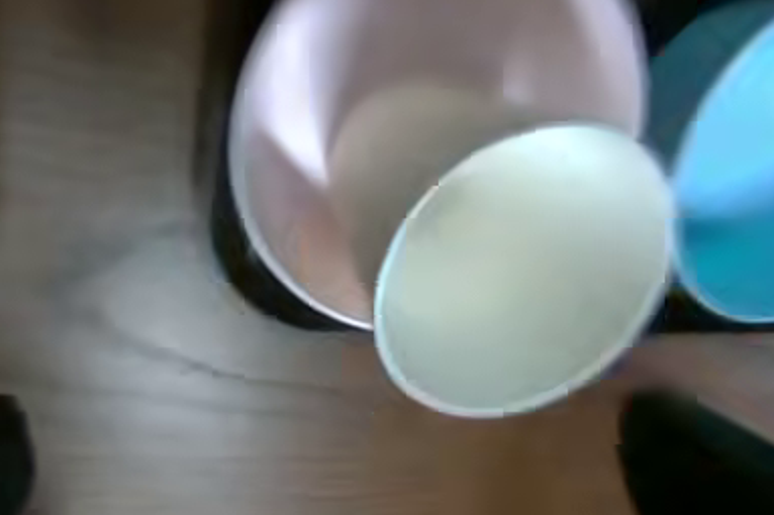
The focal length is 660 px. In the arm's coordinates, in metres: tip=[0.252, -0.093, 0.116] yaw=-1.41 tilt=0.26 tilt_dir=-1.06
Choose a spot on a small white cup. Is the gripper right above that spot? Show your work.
Small white cup: pixel (522, 267)
Spot straight below the gripper: (217, 166)
Error right in the picture ≈ 0.058 m
Error up in the picture ≈ 0.000 m
Picture right, in the arm's axes = (cos(yaw), sin(yaw)) = (cos(-1.41), sin(-1.41)) = (0.160, -0.987)
Picture up, in the arm's axes = (-sin(yaw), cos(yaw)) = (0.987, 0.160)
Move = error right · picture right + error up · picture up = 0.058 · (0.160, -0.987) + 0.000 · (0.987, 0.160) = (0.009, -0.057) m
Target = tip + move = (0.252, -0.093) + (0.009, -0.057) = (0.261, -0.150) m
Distance to move = √(0.009² + (-0.057)²) = 0.058 m
Lined up (within 0.02 m)? 0.058 ≥ 0.02, so no
